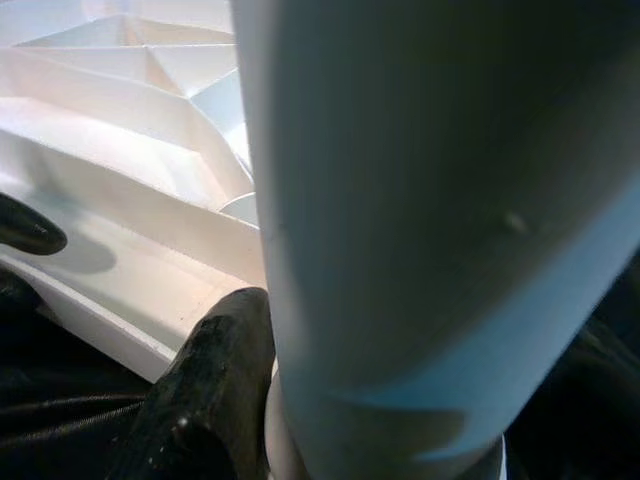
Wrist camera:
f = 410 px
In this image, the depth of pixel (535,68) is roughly 4 cm.
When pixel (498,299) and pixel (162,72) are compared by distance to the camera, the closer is pixel (498,299).
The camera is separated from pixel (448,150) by 4 cm.
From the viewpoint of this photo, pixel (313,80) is 4 cm away.
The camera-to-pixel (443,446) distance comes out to 6 cm.
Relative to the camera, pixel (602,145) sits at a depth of 4 cm.
